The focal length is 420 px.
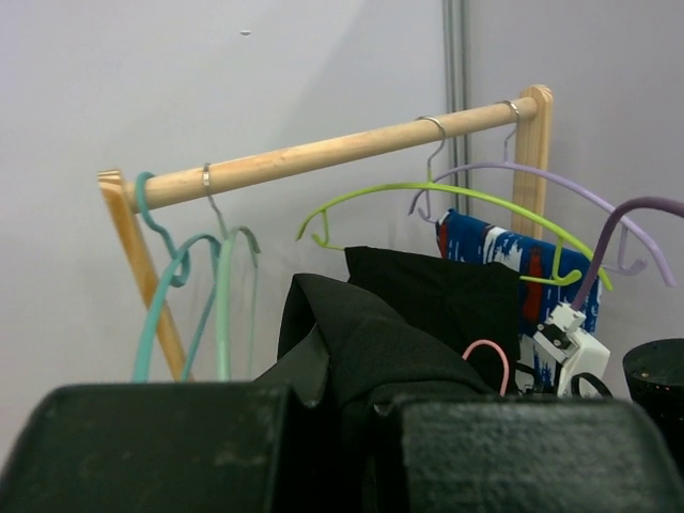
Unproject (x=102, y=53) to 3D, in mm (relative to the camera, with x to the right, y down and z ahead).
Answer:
(-295, -245, 497)

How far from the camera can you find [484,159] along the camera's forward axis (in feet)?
2.57

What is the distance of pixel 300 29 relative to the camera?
23.89 inches

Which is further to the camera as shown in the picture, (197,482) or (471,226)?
(471,226)

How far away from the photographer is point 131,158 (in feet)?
1.78

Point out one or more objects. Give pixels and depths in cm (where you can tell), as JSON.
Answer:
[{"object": "black cloth", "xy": [364, 341], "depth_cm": 9.4}, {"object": "lime hanger", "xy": [431, 186]}, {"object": "wooden rail", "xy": [321, 154], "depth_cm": 43.8}]

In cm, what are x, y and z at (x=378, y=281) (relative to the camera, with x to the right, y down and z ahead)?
(4.3, 3.3, 57.4)

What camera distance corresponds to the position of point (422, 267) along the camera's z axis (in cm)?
55.5

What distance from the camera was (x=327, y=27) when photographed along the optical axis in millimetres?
626

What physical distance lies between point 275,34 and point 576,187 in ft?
1.49

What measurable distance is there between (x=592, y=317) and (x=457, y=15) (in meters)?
0.54

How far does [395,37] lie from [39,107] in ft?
1.72

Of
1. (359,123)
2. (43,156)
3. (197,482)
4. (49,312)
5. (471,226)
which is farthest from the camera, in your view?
(359,123)

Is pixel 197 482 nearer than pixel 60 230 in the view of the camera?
Yes

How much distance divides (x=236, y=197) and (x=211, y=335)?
225 millimetres

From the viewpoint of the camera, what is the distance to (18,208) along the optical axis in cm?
49.4

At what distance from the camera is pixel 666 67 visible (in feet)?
1.64

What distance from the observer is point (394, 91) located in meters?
0.72
